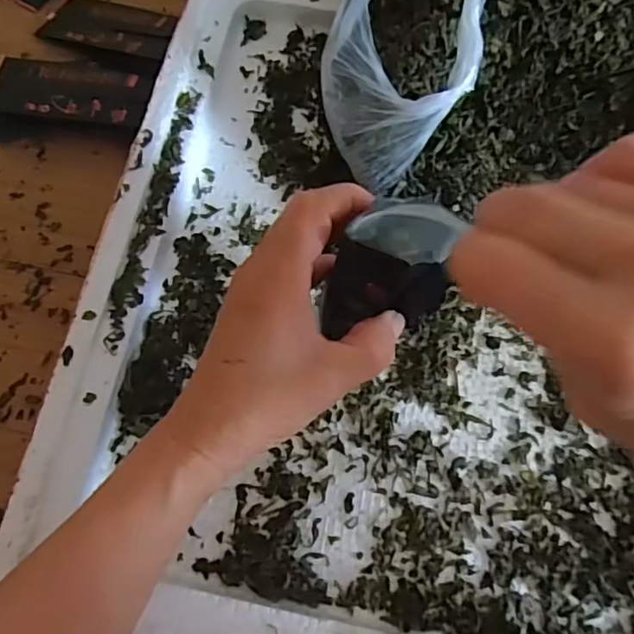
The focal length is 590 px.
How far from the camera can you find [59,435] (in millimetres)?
311

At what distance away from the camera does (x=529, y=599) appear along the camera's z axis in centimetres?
32.1

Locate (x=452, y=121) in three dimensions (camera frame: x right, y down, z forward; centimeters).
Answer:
(8.6, -12.4, 37.0)

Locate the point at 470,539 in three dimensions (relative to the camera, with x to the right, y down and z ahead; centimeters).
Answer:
(8.1, 11.8, 33.0)

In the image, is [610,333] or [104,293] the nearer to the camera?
[610,333]

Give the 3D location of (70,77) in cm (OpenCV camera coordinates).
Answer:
(-18.3, -17.8, 41.4)

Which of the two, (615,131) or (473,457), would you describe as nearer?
(473,457)

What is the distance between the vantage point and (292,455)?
1.114 ft

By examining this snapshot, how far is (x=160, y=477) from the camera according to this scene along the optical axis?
0.817 ft

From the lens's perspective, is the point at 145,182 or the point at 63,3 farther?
the point at 63,3

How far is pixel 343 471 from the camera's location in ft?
1.109

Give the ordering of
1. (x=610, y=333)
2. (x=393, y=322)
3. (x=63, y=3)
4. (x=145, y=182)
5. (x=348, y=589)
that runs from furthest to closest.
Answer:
(x=63, y=3) > (x=145, y=182) > (x=348, y=589) > (x=393, y=322) > (x=610, y=333)

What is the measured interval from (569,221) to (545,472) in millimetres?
223

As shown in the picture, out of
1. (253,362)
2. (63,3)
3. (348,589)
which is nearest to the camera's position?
(253,362)

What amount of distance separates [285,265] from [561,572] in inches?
8.72

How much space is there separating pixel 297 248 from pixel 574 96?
9.79 inches

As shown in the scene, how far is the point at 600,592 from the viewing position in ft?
1.058

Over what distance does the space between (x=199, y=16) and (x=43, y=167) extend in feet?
0.521

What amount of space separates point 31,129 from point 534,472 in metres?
0.404

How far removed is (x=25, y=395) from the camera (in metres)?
0.361

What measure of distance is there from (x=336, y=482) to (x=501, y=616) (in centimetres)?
10.3

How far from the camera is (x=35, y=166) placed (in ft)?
1.364

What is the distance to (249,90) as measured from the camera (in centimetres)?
41.7
